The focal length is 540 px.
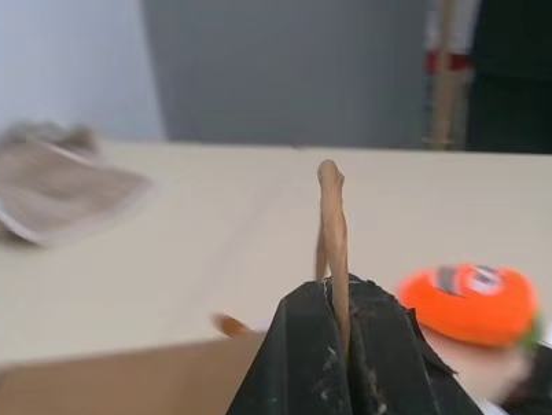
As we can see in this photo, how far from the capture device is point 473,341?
36.3 centimetres

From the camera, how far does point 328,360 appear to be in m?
0.064

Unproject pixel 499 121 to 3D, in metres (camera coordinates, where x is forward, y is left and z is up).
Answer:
(0.901, -0.371, 0.142)

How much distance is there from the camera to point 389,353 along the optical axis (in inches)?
2.57

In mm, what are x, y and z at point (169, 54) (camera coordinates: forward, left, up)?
(998, 190, 273)

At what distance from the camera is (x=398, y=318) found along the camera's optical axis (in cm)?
7.2

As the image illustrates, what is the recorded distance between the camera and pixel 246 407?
0.062m

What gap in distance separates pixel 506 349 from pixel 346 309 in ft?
1.120

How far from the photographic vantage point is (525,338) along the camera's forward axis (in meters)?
0.370

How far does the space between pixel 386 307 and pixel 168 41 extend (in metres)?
0.985

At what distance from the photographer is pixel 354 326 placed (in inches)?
2.79

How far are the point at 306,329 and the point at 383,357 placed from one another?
0.011 metres

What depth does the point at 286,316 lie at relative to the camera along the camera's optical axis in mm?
73

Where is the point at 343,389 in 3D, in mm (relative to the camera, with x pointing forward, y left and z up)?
(60, -8, -21)

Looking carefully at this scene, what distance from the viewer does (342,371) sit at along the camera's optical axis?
0.063m

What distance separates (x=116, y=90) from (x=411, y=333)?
917 mm

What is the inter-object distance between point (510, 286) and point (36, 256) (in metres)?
0.433
